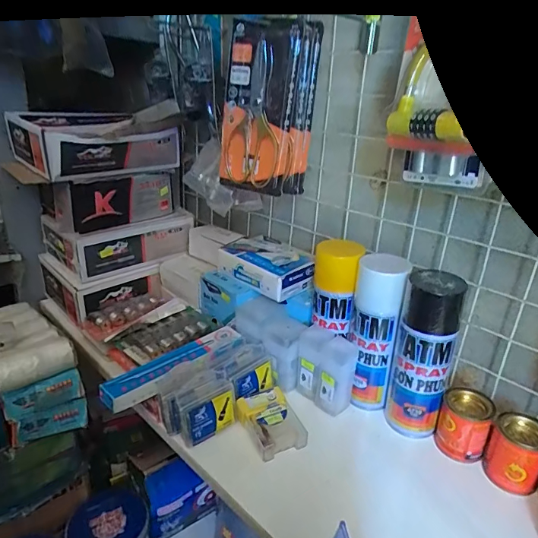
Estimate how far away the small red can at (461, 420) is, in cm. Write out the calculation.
Edge pixels: (474, 389), (452, 459)
Actual size across the view: about 8.7 cm
Size in the image = sqrt((474 - 452)^2 + (459 - 389)^2) = 73 px
Focal length: about 430 px
Distance from the camera = focal length * actual size / size in the image = 430 * 8.7 / 73 = 51.2 cm
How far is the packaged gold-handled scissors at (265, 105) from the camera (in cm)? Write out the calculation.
Edge pixels: (279, 16), (258, 193)
Actual size across the view: about 26.7 cm
Size in the image = sqrt((279 - 258)^2 + (193 - 16)^2) = 178 px
Distance from the camera = focal length * actual size / size in the image = 430 * 26.7 / 178 = 64.5 cm
